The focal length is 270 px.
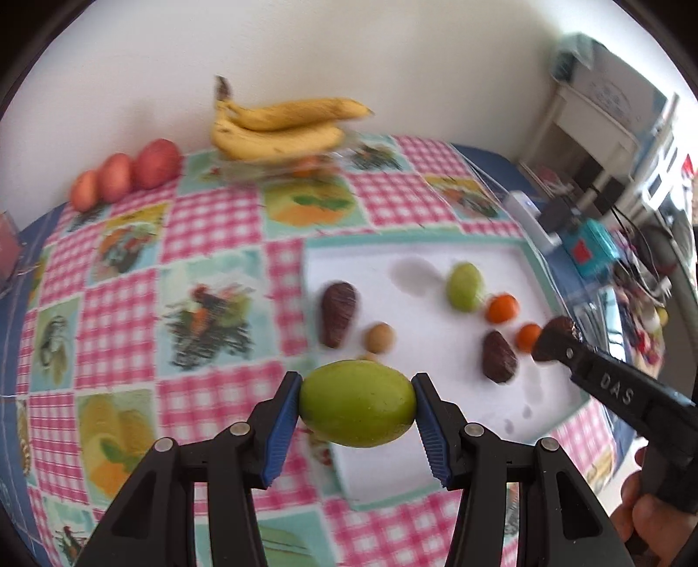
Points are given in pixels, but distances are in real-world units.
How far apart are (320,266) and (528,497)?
24.6 cm

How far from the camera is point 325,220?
28.8cm

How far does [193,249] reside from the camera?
0.25 metres

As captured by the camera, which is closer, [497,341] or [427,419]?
[427,419]

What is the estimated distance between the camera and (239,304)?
0.766ft

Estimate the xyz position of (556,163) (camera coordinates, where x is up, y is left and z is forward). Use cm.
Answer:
(43.0, -60.7, 54.0)

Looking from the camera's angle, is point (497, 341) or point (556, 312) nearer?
point (497, 341)

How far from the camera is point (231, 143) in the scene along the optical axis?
0.785ft

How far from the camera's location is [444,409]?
0.307ft

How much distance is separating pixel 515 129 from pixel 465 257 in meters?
0.48

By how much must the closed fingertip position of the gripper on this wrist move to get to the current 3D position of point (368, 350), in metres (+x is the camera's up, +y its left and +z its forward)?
(-0.001, -0.013, 0.090)

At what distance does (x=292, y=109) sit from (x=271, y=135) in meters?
0.04

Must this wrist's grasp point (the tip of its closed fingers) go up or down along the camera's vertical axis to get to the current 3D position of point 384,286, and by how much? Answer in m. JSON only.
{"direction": "up", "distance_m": 0.055}

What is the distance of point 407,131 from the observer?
432 millimetres

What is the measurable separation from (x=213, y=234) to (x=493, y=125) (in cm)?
60.5

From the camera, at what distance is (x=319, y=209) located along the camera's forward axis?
297mm

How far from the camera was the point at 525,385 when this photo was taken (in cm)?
23.5

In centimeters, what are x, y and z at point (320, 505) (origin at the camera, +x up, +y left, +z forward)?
(-15.4, 2.6, 16.5)

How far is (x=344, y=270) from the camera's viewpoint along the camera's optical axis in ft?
0.86

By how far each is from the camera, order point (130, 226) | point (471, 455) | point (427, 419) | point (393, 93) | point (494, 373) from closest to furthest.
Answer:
point (471, 455) < point (427, 419) < point (494, 373) < point (130, 226) < point (393, 93)

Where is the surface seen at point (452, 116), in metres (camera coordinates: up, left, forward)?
(0.387, -0.202, 0.416)

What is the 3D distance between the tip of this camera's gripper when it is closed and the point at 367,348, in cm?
8.9

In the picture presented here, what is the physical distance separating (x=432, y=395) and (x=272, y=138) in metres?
0.31

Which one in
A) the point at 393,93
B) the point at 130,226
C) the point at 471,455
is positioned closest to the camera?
the point at 471,455

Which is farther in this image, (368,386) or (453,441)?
(368,386)

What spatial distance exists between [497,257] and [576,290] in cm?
17.9

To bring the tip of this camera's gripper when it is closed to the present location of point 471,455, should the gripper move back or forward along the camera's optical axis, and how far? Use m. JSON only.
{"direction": "back", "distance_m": 0.061}
